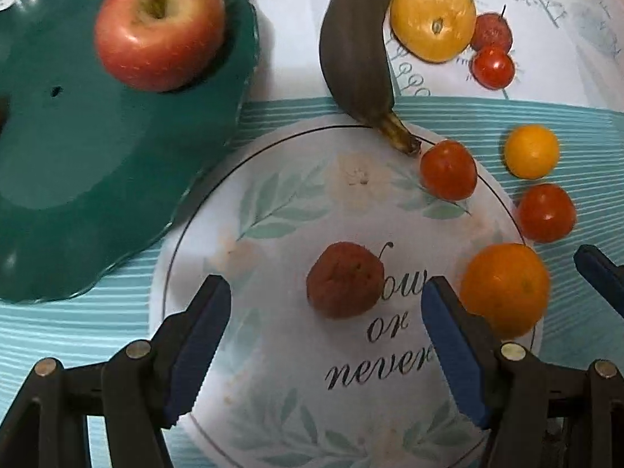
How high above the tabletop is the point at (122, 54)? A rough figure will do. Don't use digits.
forty-eight millimetres

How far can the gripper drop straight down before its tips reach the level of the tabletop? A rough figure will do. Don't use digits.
twenty-one millimetres

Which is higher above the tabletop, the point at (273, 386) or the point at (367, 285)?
the point at (367, 285)

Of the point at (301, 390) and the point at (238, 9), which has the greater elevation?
the point at (238, 9)

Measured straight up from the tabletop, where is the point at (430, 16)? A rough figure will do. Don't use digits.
thirty-five millimetres

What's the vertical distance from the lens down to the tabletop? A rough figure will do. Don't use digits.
one hundred fifty-four millimetres

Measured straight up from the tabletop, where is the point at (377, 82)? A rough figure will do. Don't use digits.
twenty-three millimetres

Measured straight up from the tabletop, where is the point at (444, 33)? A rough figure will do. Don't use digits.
thirty millimetres

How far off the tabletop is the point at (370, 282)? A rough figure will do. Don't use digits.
twenty-four millimetres

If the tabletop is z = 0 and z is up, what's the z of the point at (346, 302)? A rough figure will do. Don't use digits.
twenty-four millimetres

